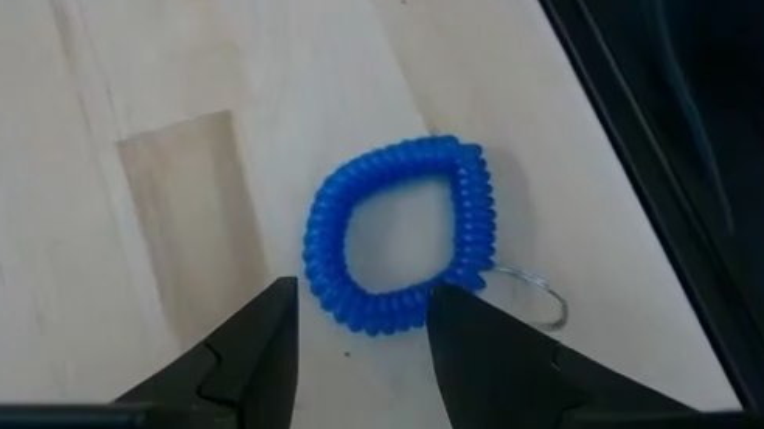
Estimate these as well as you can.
In reality, the blue coil at [435, 156] is 5.0 cm wide.
The blue coil at [435, 156] has a depth from the camera of 13.0 cm.
